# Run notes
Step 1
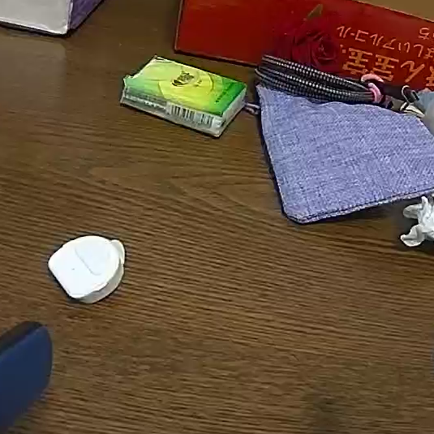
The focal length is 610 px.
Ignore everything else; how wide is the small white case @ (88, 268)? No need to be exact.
Approximately 3 centimetres.

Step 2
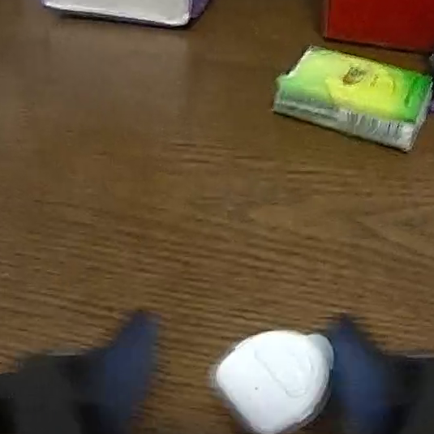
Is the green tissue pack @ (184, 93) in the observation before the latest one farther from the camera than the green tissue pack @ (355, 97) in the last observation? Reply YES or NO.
YES.

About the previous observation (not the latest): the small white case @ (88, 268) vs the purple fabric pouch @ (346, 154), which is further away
The purple fabric pouch.

